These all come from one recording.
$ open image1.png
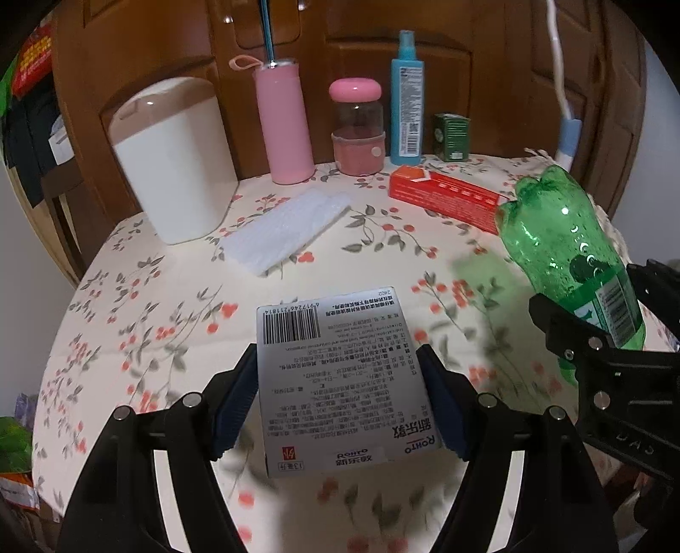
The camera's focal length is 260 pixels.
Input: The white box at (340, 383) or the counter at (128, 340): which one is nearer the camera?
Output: The white box.
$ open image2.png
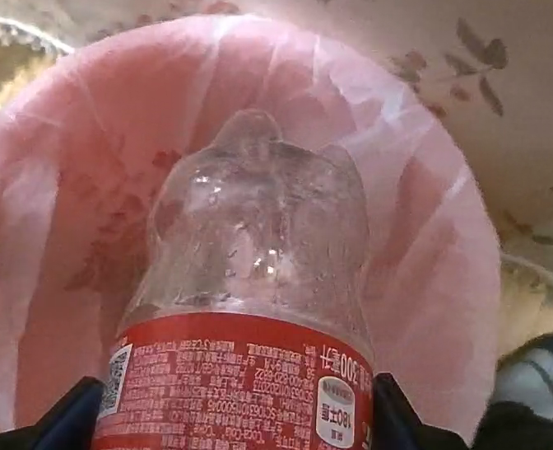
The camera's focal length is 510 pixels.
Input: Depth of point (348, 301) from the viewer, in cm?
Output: 10.7cm.
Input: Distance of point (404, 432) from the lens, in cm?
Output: 8.8cm.
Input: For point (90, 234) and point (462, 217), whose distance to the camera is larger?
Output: Point (90, 234).
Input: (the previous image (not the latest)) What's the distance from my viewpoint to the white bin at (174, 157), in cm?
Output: 20.4cm.
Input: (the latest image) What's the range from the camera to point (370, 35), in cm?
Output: 21.8cm.
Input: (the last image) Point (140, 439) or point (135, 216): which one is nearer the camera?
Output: Point (140, 439).
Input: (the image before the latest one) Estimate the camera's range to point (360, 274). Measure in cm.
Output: 21.8cm.
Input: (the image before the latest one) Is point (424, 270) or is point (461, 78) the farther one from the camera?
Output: Point (461, 78).
